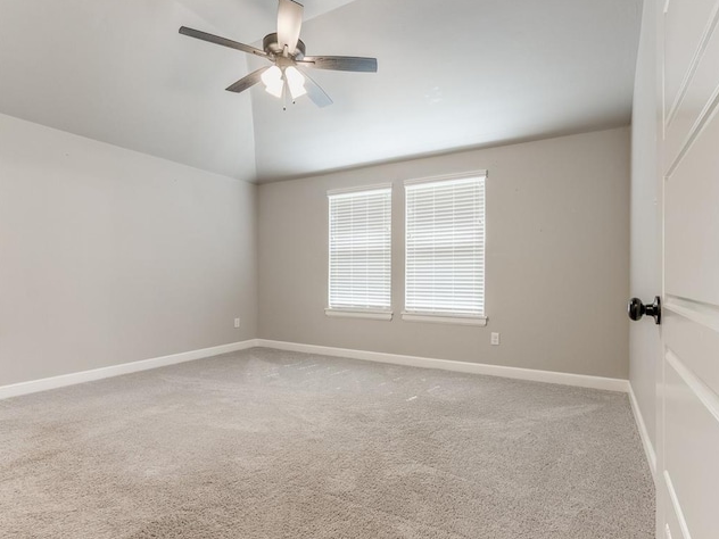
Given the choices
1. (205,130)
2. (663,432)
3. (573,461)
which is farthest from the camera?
(205,130)

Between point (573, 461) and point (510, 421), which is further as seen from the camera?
point (510, 421)

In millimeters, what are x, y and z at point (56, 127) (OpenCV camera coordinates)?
(-2813, -1314, 3710)

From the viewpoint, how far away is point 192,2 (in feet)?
9.53

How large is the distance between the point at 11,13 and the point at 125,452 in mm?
2978

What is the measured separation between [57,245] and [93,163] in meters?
0.90

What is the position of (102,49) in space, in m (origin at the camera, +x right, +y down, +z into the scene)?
(-2.01, -1.72, 3.12)

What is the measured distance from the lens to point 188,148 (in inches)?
180

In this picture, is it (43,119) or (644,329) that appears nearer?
(644,329)

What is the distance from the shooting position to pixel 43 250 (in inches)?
144

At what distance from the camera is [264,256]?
5.82 meters

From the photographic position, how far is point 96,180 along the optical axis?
13.3ft

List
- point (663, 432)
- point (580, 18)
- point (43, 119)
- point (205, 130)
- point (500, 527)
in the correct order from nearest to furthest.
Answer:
point (663, 432), point (500, 527), point (580, 18), point (43, 119), point (205, 130)

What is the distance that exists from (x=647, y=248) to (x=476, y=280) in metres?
2.04

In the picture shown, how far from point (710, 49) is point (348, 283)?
4.66 meters

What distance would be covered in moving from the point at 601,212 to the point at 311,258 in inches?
134

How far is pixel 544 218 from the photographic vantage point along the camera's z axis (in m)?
3.95

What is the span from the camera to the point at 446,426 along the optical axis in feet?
9.05

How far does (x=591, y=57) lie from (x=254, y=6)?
97.1 inches

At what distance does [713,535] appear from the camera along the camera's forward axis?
0.53m

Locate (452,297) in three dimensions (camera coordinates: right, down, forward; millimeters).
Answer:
(1029, 310, 4428)

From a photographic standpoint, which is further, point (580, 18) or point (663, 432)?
point (580, 18)

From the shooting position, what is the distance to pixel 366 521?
1704mm
